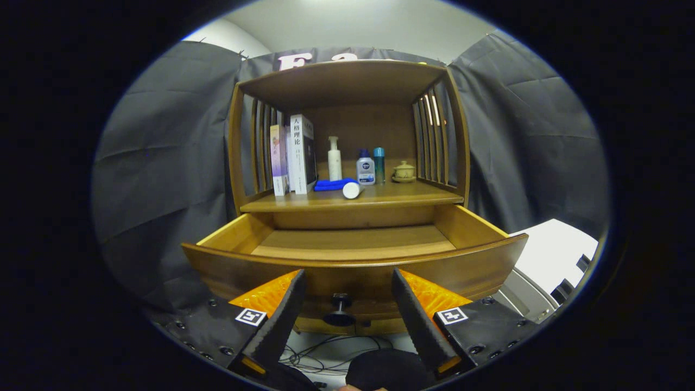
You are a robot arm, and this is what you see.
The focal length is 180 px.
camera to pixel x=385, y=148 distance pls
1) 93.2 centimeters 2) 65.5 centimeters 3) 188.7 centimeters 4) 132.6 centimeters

2

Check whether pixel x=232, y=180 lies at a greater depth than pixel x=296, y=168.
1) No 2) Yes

1

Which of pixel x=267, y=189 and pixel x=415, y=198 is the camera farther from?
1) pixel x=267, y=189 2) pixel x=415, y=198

1

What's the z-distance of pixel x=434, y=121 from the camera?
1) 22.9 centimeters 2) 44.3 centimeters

2

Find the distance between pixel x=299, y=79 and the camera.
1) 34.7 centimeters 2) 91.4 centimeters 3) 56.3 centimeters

1

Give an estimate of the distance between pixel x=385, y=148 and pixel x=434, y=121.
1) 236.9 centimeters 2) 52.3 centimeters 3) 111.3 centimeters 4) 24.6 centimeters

4

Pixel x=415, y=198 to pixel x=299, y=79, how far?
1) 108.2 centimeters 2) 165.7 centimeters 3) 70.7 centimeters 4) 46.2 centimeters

4

